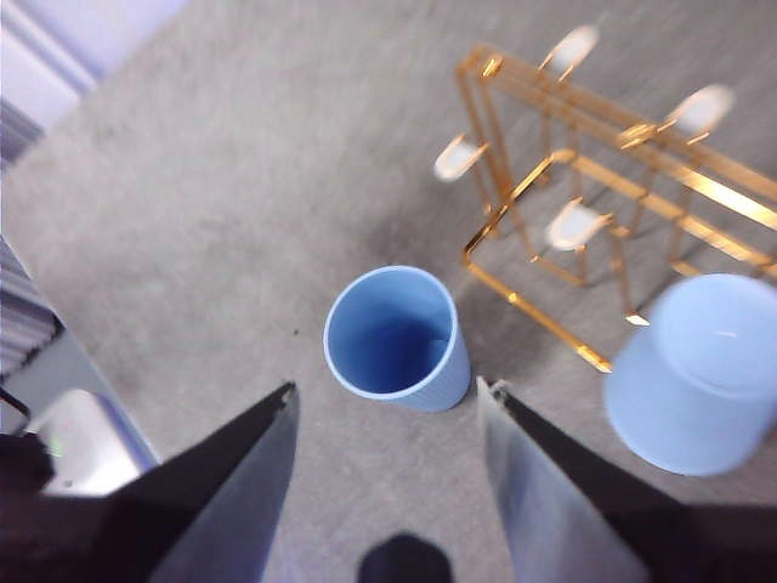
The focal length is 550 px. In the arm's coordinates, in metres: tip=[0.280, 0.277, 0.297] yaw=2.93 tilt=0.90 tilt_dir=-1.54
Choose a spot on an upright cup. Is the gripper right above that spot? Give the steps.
Upright cup: pixel (397, 338)
Going straight down, the gripper lands at: (514, 530)
Gap right in the image ≈ -0.072 m
Gap up in the image ≈ 0.130 m
Image right, in the arm's axes = (cos(yaw), sin(yaw)) = (cos(2.93), sin(2.93)) = (-0.978, 0.210)
Image up, in the arm's axes = (-sin(yaw), cos(yaw)) = (-0.210, -0.978)
Move = gap right × image right + gap up × image up = -0.072 × (-0.978, 0.210) + 0.130 × (-0.210, -0.978) = (0.043, -0.142) m
Target = tip + move = (0.280, 0.277) + (0.043, -0.142) = (0.323, 0.135) m
Length of the move = √(0.043² + (-0.142)²) = 0.148 m
Lined up (within 0.02 m)? 0.148 ≥ 0.02, so no
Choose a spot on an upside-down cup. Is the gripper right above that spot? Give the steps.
Upside-down cup: pixel (692, 371)
Going straight down, the gripper lands at: (514, 530)
Gap right in the image ≈ 0.090 m
Gap up in the image ≈ 0.047 m
Image right, in the arm's axes = (cos(yaw), sin(yaw)) = (cos(2.93), sin(2.93)) = (-0.978, 0.210)
Image up, in the arm's axes = (-sin(yaw), cos(yaw)) = (-0.210, -0.978)
Move = gap right × image right + gap up × image up = 0.090 × (-0.978, 0.210) + 0.047 × (-0.210, -0.978) = (-0.098, -0.027) m
Target = tip + move = (0.280, 0.277) + (-0.098, -0.027) = (0.182, 0.250) m
Length of the move = √((-0.098)² + (-0.027)²) = 0.102 m
Lined up (within 0.02 m)? 0.102 ≥ 0.02, so no
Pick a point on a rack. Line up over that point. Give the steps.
Rack: pixel (576, 168)
Going straight down, the gripper lands at: (514, 530)
Gap right in the image ≈ 0.074 m
Gap up in the image ≈ 0.268 m
Image right, in the arm's axes = (cos(yaw), sin(yaw)) = (cos(2.93), sin(2.93)) = (-0.978, 0.210)
Image up, in the arm's axes = (-sin(yaw), cos(yaw)) = (-0.210, -0.978)
Move = gap right × image right + gap up × image up = 0.074 × (-0.978, 0.210) + 0.268 × (-0.210, -0.978) = (-0.129, -0.247) m
Target = tip + move = (0.280, 0.277) + (-0.129, -0.247) = (0.151, 0.030) m
Length of the move = √((-0.129)² + (-0.247)²) = 0.279 m
Already lined up (within 0.02 m)? 0.279 ≥ 0.02, so no
